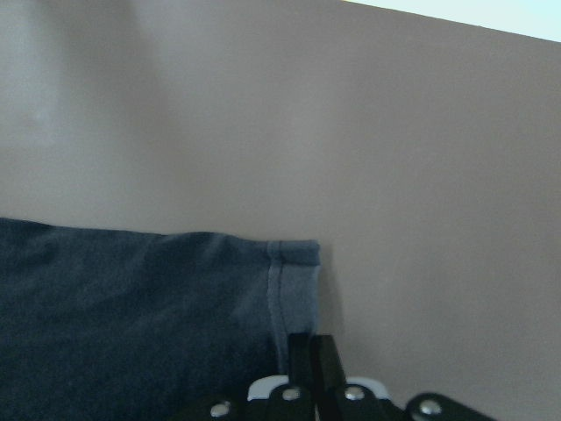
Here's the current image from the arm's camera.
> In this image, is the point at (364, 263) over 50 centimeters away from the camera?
Nope.
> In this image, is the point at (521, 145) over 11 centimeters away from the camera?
Yep.
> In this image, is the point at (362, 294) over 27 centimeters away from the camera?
Nope.
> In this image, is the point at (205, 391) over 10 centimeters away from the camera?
Yep.
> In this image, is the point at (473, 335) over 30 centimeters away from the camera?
Nope.
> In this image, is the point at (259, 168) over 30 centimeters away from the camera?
Nope.
